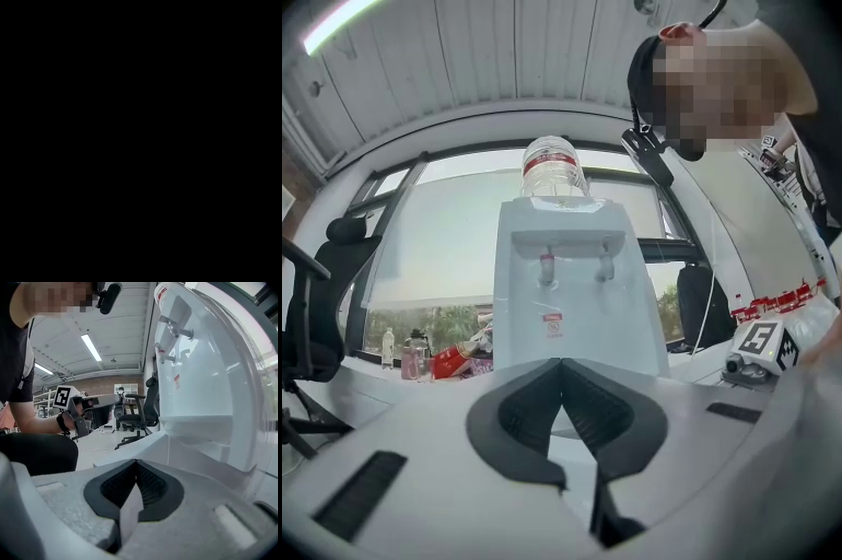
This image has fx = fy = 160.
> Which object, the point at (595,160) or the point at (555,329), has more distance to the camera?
The point at (595,160)
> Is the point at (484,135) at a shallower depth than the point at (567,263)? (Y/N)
N
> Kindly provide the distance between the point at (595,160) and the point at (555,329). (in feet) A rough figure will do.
6 ft
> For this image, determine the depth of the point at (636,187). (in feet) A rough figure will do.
5 ft
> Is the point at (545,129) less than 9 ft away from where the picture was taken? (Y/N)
Y
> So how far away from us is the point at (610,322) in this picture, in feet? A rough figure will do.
1 ft
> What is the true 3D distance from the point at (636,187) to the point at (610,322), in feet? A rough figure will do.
5 ft
